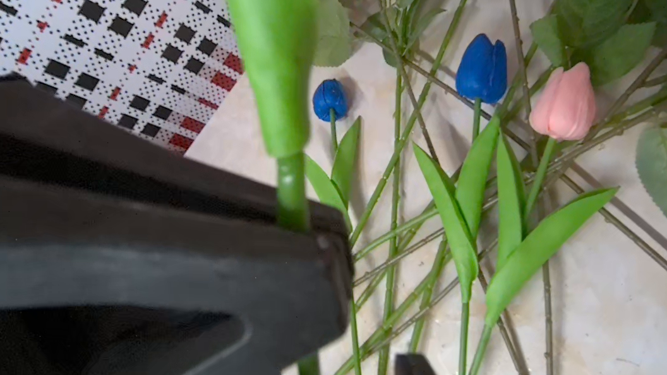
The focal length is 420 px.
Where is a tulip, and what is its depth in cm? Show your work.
Pixel: (484, 61)
Endpoints: (475, 100), (494, 42)
Span in the image = sqrt((494 - 475)^2 + (100 - 42)^2) = 61 px
Actual span: about 4.1 cm
Depth = focal length * actual span / span in the image = 420 * 4.1 / 61 = 28.2 cm
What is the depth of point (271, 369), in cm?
7.1
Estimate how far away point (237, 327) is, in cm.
7.0
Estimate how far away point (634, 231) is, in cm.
25.8
